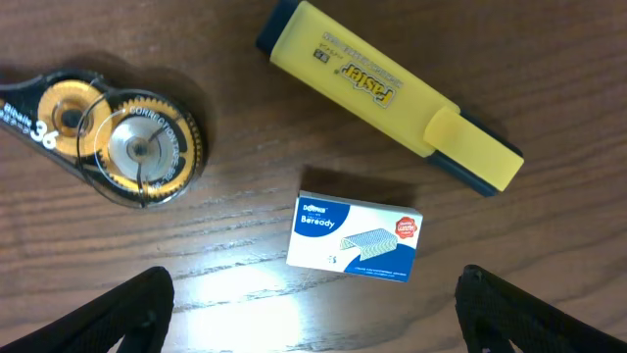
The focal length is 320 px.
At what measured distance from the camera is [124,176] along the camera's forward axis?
128 mm

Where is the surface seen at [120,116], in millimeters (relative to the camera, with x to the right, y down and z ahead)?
(-74, -23, 124)

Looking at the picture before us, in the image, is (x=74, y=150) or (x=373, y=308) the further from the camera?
(x=373, y=308)

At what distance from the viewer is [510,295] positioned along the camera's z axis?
2.83 inches

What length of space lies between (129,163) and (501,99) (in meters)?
0.159

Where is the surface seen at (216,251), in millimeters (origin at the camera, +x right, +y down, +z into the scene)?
(-43, 35, 145)

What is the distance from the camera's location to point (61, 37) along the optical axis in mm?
129

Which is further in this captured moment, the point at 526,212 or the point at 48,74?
the point at 526,212

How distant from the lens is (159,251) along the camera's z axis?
14.5cm

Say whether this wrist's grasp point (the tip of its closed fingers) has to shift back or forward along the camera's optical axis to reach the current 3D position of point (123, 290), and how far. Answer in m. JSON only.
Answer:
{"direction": "back", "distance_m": 0.019}

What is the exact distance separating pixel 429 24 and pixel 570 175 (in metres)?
0.094

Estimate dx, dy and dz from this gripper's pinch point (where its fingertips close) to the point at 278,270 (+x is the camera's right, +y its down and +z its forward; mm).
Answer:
(-15, 9, 53)

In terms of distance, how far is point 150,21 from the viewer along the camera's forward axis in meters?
0.129

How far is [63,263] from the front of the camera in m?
0.145

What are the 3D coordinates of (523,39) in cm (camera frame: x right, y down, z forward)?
(9.1, -5.8, 13.4)

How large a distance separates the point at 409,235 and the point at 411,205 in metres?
0.019

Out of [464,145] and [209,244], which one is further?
[209,244]

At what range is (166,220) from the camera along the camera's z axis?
0.468ft

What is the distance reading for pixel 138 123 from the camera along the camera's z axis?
12.5cm

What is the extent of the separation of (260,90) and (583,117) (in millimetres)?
143

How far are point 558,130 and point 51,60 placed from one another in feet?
0.723

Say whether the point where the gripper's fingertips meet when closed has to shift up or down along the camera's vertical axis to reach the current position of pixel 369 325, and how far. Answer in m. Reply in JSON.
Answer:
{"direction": "down", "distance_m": 0.038}

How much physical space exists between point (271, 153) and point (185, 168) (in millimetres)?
36

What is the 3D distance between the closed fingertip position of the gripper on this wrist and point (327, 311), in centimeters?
6.5

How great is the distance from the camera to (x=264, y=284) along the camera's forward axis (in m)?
0.149
